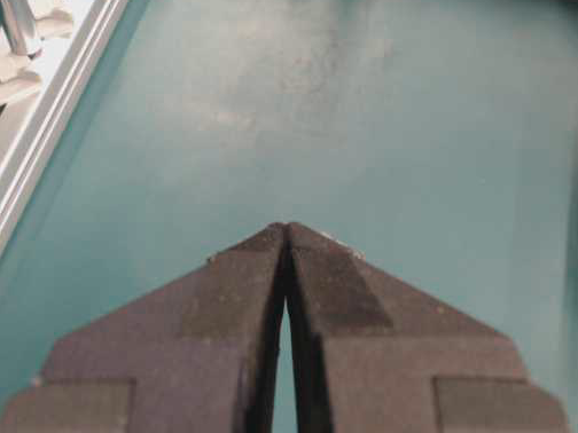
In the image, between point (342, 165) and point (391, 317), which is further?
point (342, 165)

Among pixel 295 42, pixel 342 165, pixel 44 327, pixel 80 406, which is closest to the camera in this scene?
pixel 80 406

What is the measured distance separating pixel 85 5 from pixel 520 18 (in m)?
0.19

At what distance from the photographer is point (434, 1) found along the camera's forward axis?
0.34 meters

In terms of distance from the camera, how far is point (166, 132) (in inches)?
11.40

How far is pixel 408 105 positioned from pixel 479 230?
62mm

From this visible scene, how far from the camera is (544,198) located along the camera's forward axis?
290mm

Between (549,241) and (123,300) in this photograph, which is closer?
(123,300)

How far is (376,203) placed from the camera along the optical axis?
282 mm

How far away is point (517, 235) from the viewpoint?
11.05 inches

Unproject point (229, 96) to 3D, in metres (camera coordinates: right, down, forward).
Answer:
(-0.024, -0.050, 0.301)

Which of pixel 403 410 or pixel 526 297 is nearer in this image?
pixel 403 410

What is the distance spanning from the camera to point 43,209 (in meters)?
0.27

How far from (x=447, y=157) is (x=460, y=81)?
1.59 inches

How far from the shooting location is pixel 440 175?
0.29 m

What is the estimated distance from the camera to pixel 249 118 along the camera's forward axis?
296 millimetres

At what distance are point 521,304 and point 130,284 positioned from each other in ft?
0.46

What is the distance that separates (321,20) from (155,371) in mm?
273

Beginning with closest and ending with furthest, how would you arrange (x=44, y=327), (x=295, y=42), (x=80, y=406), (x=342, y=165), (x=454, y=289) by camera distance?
(x=80, y=406) < (x=44, y=327) < (x=454, y=289) < (x=342, y=165) < (x=295, y=42)

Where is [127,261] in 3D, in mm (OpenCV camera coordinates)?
(-58, 16, 261)

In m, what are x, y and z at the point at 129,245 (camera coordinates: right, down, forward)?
(-0.058, 0.011, 0.264)

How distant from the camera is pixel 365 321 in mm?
87

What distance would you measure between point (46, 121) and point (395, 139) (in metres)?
0.14
